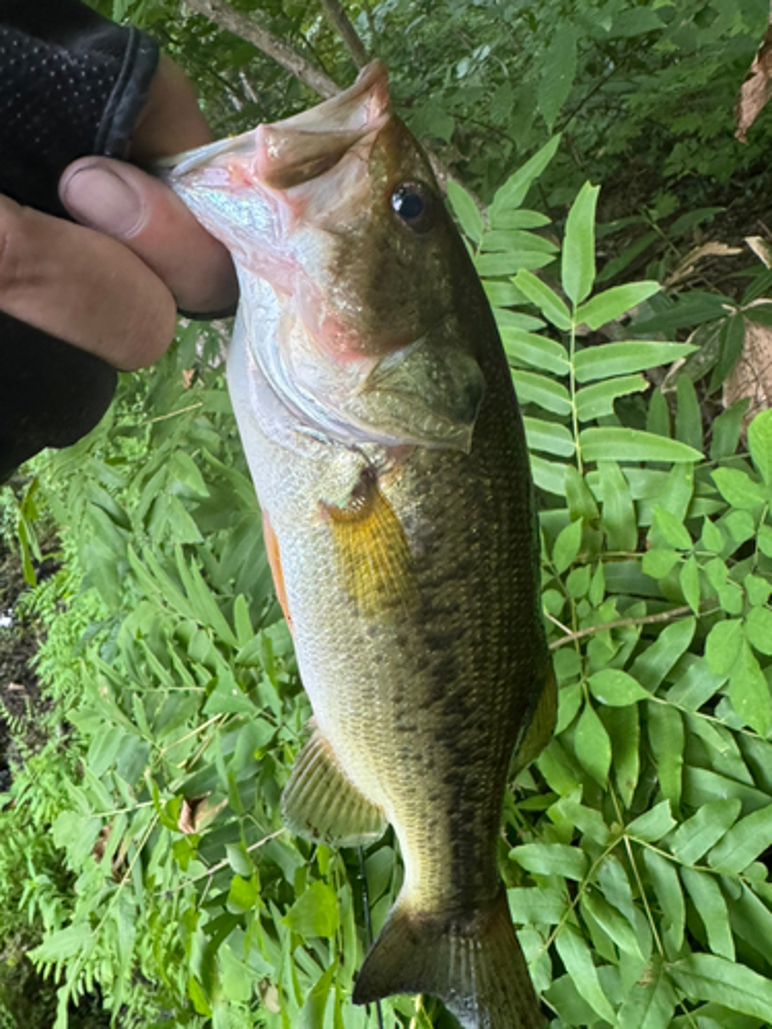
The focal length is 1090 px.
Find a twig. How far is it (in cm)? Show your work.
Location: (622, 624)
Endpoints: (550, 645), (709, 612)
Apparent size = √((709 - 550)² + (645 - 612)²) = 162 px
True size ≈ 6.4 cm
Distance from the camera = focal length × true size / apparent size = 1090 × 6.4 / 162 = 43.1 cm
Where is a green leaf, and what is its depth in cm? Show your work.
Location: (579, 245)
Endpoints: (575, 305), (585, 184)
Apparent size = √((585 - 575)² + (305 - 184)²) = 121 px
True size ≈ 4.7 cm
Distance from the camera = focal length × true size / apparent size = 1090 × 4.7 / 121 = 42.3 cm
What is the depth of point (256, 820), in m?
0.460
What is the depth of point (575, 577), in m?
0.431
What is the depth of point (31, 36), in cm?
25.3
